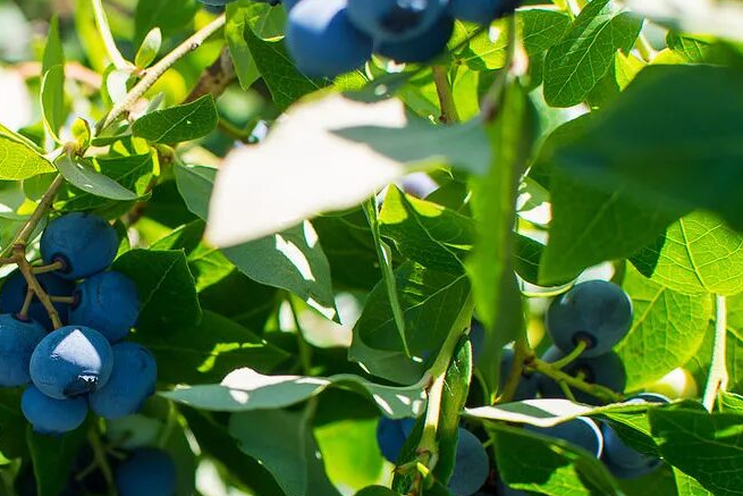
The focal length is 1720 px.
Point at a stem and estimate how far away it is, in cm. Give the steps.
Pixel: (440, 387)
Edge pixels: (422, 464), (470, 294)
Apparent size = sqrt((470 - 422)^2 + (464 - 294)^2) = 177 px
Actual size ≈ 3.2 cm
Distance from the camera = focal length * actual size / apparent size = 1720 * 3.2 / 177 = 31.1 cm
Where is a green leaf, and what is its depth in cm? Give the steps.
Pixel: (345, 159)
Edge pixels: (211, 200), (479, 120)
Apparent size = sqrt((479 - 211)^2 + (200 - 120)^2) = 280 px
Actual size ≈ 4.0 cm
Distance from the camera = focal length * actual size / apparent size = 1720 * 4.0 / 280 = 24.6 cm
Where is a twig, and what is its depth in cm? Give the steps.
Pixel: (159, 73)
Edge pixels: (96, 129), (225, 15)
Apparent size = sqrt((225 - 96)^2 + (129 - 15)^2) = 172 px
Actual size ≈ 3.4 cm
Distance from the camera = focal length * actual size / apparent size = 1720 * 3.4 / 172 = 34.0 cm
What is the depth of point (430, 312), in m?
0.333
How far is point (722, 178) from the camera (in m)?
0.238
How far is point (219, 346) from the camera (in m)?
0.348
